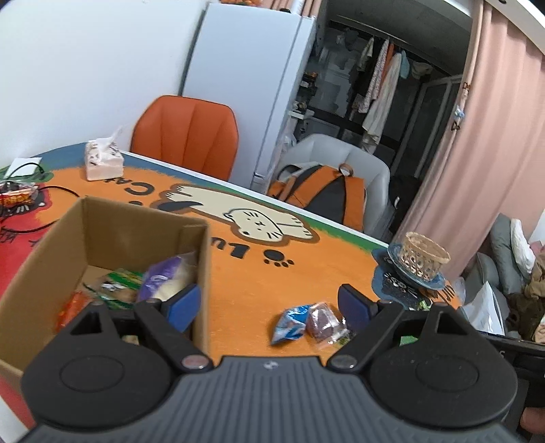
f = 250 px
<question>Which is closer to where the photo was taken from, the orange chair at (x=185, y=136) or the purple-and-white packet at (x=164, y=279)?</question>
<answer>the purple-and-white packet</answer>
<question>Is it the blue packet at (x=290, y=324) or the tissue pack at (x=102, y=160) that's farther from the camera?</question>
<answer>the tissue pack</answer>
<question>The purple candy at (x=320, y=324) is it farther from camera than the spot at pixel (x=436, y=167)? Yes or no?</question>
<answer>no</answer>
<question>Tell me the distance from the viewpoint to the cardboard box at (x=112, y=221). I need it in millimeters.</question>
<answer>238 mm</answer>
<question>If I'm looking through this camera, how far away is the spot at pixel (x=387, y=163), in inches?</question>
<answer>120.7 in</answer>
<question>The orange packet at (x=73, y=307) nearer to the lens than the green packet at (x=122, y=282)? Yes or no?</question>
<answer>yes</answer>
